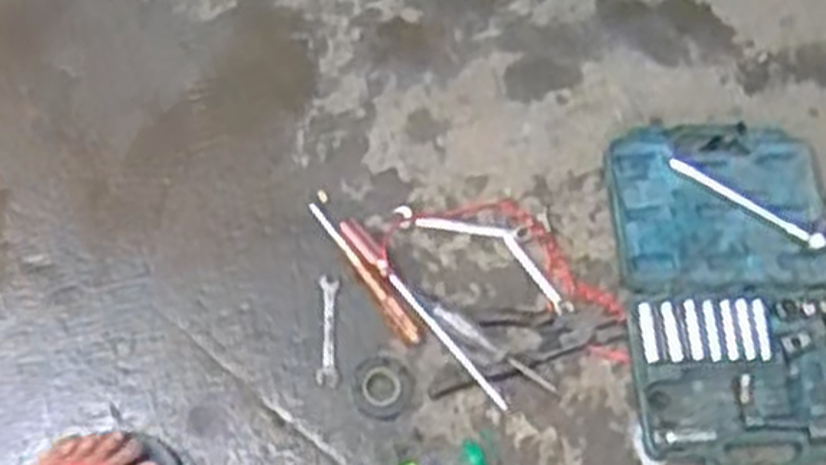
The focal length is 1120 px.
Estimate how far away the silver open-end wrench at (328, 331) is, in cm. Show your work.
Edges: (329, 276), (327, 386)
Real size parallel to the image plane ~ 12.1 cm
Size in the image = sqrt((329 - 327)**2 + (386 - 276)**2) = 110 px
Distance = focal length * real size / size in the image = 1120 * 12.1 / 110 = 123.2 cm
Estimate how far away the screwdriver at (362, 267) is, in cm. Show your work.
Edges: (315, 202), (415, 344)
Real size parallel to the image plane ~ 18.7 cm
Size in the image = sqrt((415 - 315)**2 + (344 - 202)**2) = 174 px
Distance = focal length * real size / size in the image = 1120 * 18.7 / 174 = 120.4 cm
